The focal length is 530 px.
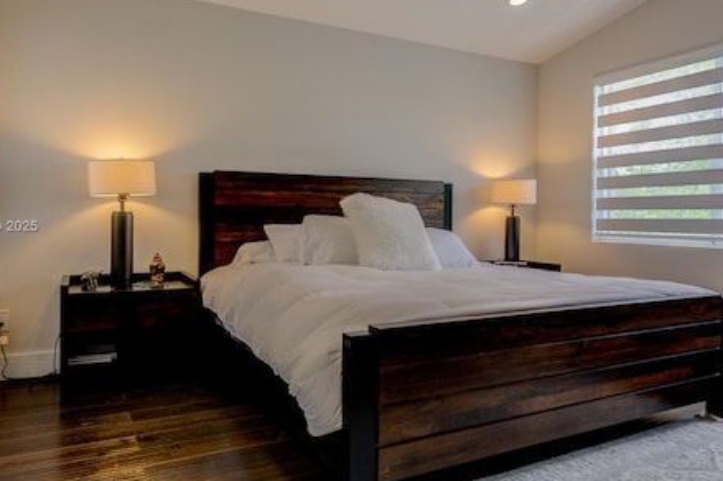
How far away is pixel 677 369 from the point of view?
2.53 m

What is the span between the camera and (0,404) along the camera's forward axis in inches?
108

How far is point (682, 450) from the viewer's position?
7.64ft

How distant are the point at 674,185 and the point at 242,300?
3.34 m

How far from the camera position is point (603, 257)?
4551mm

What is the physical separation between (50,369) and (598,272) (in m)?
4.25

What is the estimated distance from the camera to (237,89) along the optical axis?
374 centimetres

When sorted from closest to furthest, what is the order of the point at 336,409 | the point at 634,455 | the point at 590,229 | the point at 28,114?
the point at 336,409, the point at 634,455, the point at 28,114, the point at 590,229

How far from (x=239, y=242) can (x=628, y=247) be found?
311 cm

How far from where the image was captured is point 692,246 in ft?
12.8

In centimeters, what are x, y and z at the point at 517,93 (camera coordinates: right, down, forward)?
(148, -140, 498)

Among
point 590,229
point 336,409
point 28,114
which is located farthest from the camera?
point 590,229

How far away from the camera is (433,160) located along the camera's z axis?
4.57 meters

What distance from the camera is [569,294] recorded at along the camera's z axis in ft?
7.74

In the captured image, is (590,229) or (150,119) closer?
(150,119)

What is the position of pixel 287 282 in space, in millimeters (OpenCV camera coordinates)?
(-354, 198, 2507)

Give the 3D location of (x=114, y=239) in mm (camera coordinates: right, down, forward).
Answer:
(-1507, -8, 3187)

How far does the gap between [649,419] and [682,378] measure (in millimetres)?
280

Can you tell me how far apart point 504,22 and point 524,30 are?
0.87 ft

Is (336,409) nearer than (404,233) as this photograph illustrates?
Yes

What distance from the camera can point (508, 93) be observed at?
16.1 feet

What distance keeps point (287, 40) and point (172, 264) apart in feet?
6.04
